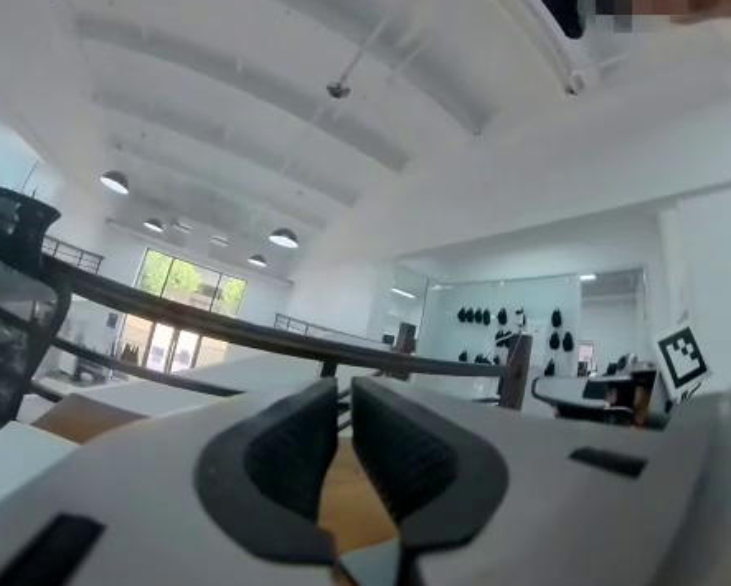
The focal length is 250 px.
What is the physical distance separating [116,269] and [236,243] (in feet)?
10.692

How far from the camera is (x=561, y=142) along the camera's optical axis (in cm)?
169.0

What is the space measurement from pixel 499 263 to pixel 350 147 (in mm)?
3069

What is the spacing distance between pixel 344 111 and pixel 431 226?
1.949m

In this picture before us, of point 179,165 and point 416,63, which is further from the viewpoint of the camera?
point 179,165

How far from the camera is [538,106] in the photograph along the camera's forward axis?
6.207ft

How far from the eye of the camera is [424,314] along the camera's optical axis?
15.911ft

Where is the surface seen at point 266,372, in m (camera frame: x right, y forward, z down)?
(-0.809, 1.961, 0.677)

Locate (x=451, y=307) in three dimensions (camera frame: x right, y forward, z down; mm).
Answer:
(1665, 4792, 307)

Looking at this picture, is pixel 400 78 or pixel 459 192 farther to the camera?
pixel 459 192

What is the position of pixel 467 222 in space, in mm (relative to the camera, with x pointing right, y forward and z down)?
(1091, 2484, -726)

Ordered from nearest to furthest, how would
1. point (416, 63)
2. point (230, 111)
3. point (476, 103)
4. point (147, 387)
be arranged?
point (147, 387)
point (416, 63)
point (476, 103)
point (230, 111)

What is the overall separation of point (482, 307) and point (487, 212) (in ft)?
7.875

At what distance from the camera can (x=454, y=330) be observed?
461.0 cm

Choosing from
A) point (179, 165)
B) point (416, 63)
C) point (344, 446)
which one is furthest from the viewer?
point (179, 165)

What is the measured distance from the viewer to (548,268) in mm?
3412

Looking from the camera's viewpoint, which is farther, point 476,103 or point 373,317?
point 373,317

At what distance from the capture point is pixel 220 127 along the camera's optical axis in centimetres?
316.5

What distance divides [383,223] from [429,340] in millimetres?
2451

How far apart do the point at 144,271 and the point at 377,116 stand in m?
6.272

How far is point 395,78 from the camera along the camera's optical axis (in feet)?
6.479

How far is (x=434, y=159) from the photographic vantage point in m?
3.123

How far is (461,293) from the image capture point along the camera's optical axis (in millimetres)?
4706
